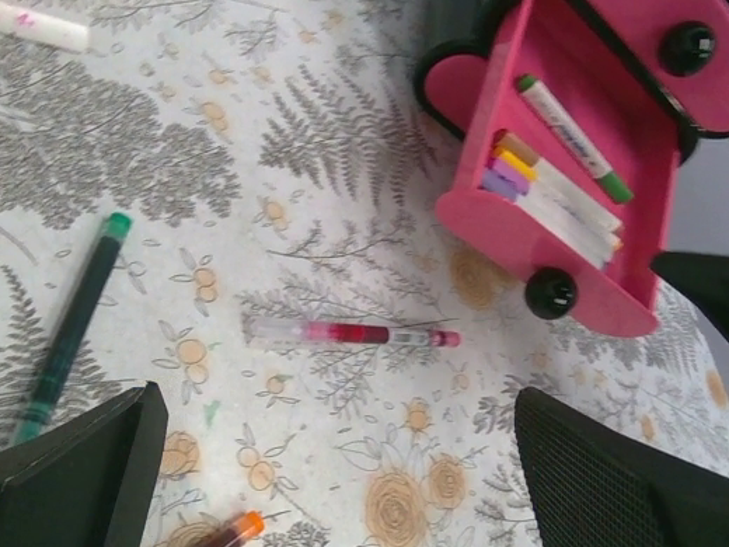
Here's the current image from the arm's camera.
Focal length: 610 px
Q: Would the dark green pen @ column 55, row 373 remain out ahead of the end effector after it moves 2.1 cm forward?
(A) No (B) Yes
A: B
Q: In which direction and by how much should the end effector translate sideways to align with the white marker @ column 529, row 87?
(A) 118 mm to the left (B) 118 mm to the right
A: B
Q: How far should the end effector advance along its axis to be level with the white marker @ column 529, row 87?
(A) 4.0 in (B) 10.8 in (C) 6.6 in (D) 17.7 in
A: B
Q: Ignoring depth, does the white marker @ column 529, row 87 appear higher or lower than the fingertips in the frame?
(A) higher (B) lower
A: A
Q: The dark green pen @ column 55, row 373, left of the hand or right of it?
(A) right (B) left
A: B
